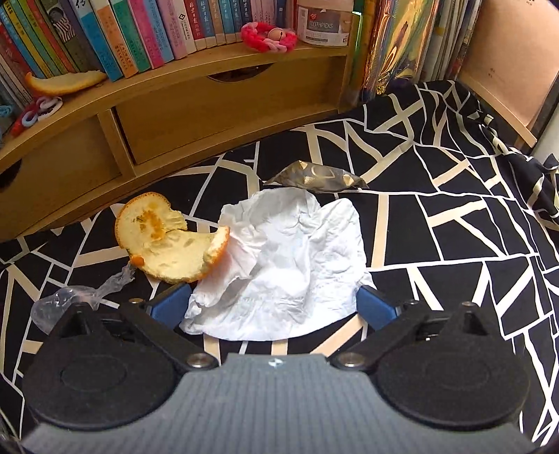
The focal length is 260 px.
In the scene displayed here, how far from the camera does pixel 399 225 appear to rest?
0.609ft

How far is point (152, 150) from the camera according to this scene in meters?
0.205

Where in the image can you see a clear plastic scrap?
(77, 293)

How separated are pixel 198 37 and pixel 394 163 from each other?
8.51 inches

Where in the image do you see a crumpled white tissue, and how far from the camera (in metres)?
[290, 258], 0.143 metres

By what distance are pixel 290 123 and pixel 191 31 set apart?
13.7 cm

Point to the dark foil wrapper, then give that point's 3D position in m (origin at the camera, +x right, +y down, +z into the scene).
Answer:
(314, 176), at (0.028, -0.032, 0.179)

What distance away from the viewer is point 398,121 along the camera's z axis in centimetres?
24.3

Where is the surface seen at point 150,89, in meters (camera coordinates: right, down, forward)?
(-0.092, -0.098, 0.158)

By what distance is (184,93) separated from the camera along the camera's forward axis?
0.185 m

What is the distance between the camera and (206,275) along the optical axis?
0.135 m

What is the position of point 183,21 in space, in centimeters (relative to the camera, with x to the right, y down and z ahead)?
(-7.6, -16.6, 15.8)

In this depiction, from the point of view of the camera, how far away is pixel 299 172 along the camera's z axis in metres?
0.179

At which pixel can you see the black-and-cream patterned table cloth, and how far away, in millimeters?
(454,210), 197 millimeters

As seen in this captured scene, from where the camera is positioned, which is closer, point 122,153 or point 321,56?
point 122,153

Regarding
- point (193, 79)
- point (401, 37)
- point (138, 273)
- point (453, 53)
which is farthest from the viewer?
point (453, 53)

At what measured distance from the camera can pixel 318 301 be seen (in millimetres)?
144

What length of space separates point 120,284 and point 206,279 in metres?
0.063

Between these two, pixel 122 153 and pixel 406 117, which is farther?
pixel 406 117

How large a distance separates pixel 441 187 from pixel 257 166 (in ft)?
0.578

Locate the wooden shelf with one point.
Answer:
(196, 73)

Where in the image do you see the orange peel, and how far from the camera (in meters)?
(168, 238), 0.158 meters

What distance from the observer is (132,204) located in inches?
5.70
